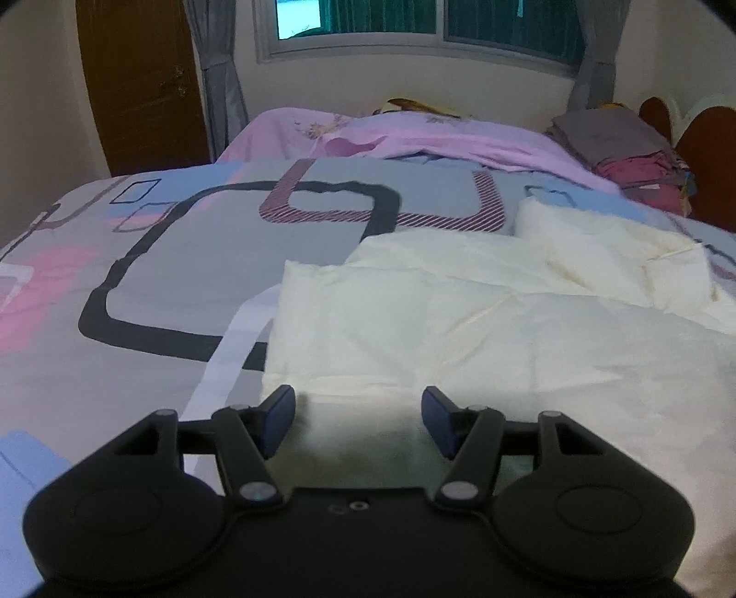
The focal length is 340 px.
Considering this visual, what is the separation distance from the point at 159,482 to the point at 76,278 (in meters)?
0.332

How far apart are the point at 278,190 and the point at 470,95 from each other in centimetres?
145.2

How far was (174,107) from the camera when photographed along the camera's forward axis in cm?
137.0

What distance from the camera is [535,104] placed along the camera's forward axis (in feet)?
4.297

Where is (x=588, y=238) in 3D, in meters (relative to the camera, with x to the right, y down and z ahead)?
(0.180, -0.059, 0.226)

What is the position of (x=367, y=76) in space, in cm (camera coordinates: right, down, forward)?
(2.1, -109.2, 131.5)

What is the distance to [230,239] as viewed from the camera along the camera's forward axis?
0.964 ft

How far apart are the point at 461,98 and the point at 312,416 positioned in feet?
5.493

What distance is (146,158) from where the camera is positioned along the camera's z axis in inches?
62.27

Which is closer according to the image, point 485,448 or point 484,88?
point 485,448

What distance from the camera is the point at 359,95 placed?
1378 millimetres

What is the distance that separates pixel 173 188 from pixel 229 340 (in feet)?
0.984

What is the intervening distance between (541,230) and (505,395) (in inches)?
6.06

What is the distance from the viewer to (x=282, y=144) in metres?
0.785

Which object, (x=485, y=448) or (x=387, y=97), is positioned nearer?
(x=485, y=448)

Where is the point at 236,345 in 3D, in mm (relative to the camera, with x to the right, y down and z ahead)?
(-82, 21, 211)

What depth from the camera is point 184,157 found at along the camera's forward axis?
1.573m

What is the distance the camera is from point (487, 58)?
121.1 centimetres

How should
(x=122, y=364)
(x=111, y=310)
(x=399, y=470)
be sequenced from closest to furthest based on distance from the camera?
(x=399, y=470)
(x=122, y=364)
(x=111, y=310)

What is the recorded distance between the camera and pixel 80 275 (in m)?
0.263

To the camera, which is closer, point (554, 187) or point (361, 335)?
point (361, 335)

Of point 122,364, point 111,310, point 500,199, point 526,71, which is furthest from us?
point 526,71

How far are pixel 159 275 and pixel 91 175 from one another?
231.7 centimetres
